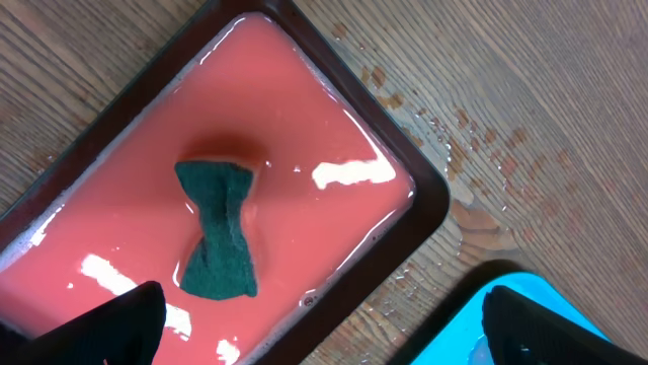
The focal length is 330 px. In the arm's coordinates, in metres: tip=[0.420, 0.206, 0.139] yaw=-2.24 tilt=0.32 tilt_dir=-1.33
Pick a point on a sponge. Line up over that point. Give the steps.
Sponge: pixel (215, 181)
Going straight down, the gripper lands at: (284, 193)
Gap right in the image ≈ -0.041 m
Gap up in the image ≈ 0.015 m
Image right, in the arm's axes = (cos(yaw), sin(yaw)) = (cos(-2.24), sin(-2.24)) = (-0.620, -0.784)
Image up, in the arm's axes = (-sin(yaw), cos(yaw)) = (0.784, -0.620)
Move = gap right × image right + gap up × image up = -0.041 × (-0.620, -0.784) + 0.015 × (0.784, -0.620) = (0.037, 0.023) m
Goal = tip + move = (0.420, 0.206) + (0.037, 0.023) = (0.457, 0.229) m
Distance to move = √(0.037² + 0.023²) = 0.044 m
Lined up before the move (within 0.02 m)? 0.044 ≥ 0.02, so no
